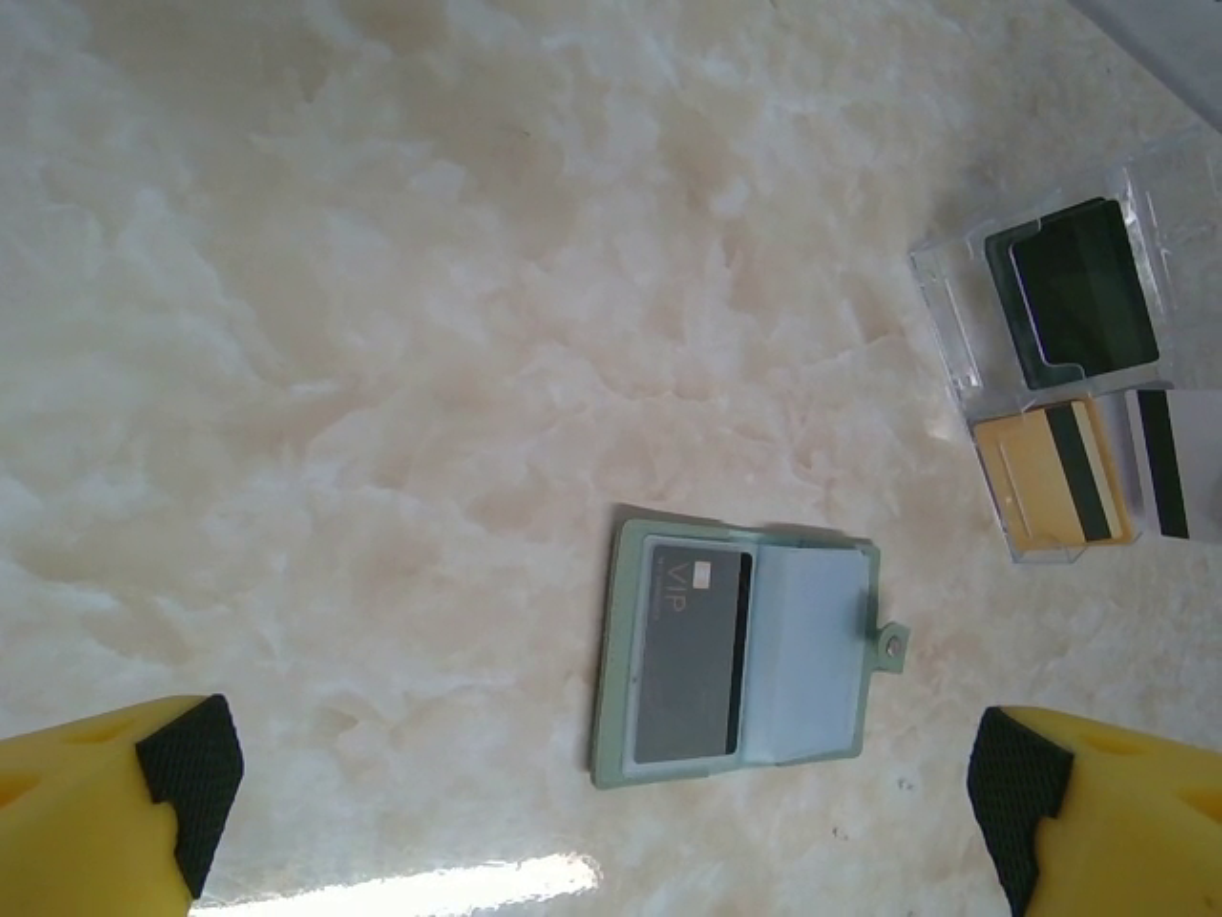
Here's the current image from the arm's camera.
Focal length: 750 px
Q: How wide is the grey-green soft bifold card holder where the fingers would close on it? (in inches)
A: 4.0 inches
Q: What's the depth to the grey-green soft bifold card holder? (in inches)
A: 12.7 inches
